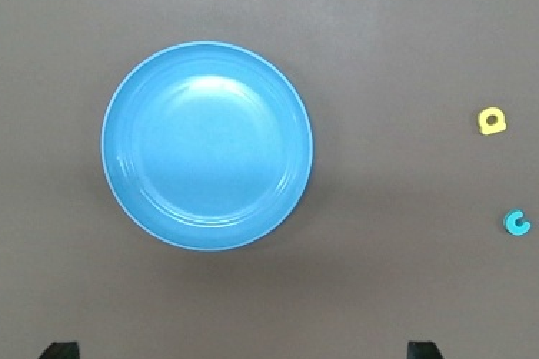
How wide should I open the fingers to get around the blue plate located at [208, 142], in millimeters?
About 197mm across.

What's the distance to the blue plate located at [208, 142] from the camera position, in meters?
0.535m, roughly.

